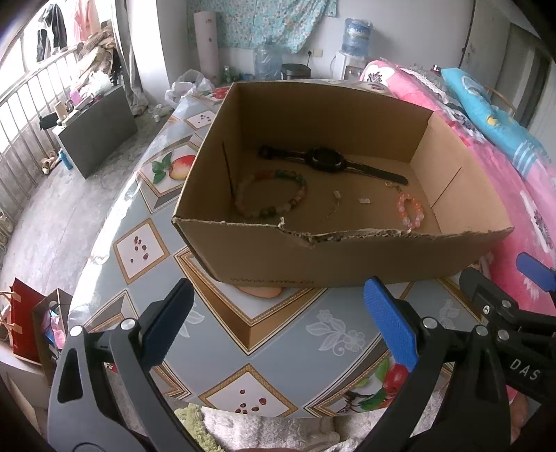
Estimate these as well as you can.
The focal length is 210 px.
deeper object, the open cardboard box near (348, 257) vs the tablecloth near (278, 330): the tablecloth
measured depth of the black watch near (327, 160): 11.6 inches
the spot at (235, 164) distance from lens: 10.3 inches
the spot at (238, 158) observed depth: 11.0 inches
depth at the spot at (219, 142): 7.4 inches
the spot at (278, 258) distance from viewpoint: 5.5 inches
